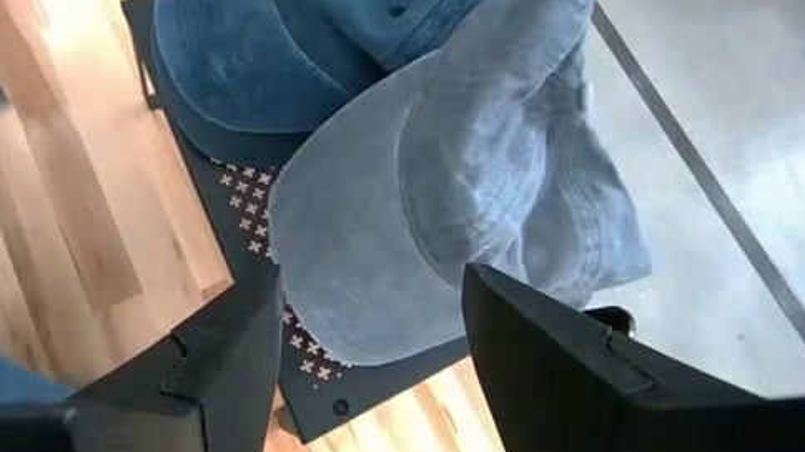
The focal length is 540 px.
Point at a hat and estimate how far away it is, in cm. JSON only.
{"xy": [454, 175], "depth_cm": 25.4}
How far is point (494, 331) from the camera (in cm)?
9.0
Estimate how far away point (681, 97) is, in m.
1.81
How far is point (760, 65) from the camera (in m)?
1.94
